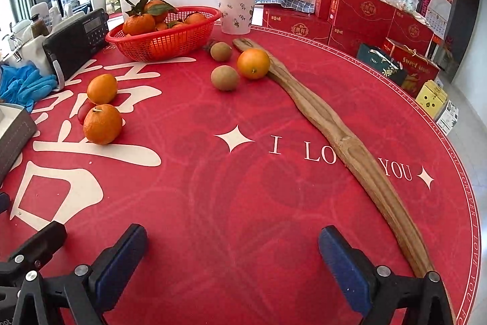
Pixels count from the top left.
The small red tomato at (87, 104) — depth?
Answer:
160 mm
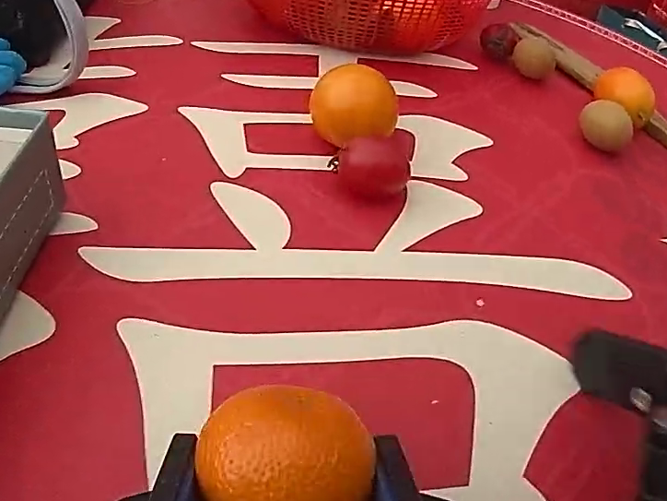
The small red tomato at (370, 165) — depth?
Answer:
181 mm
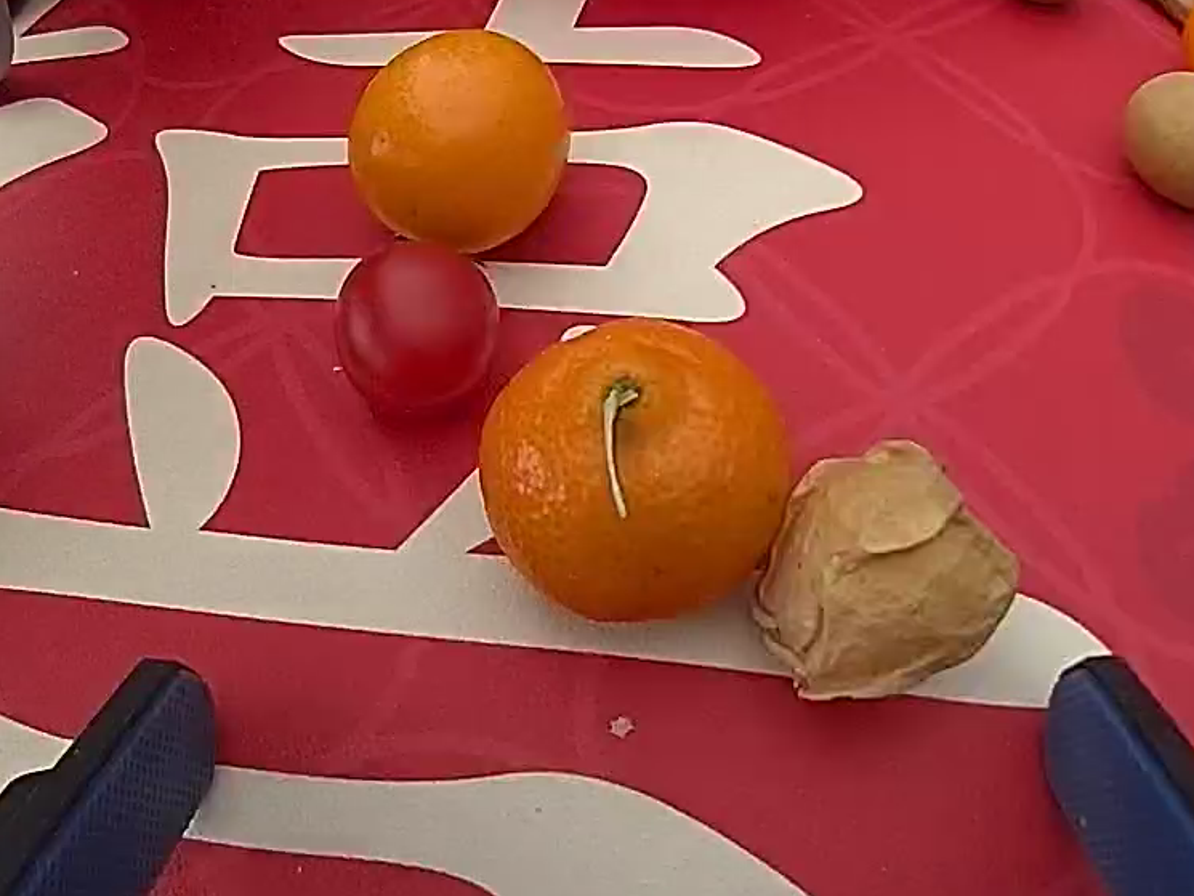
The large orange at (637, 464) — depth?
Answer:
99 mm
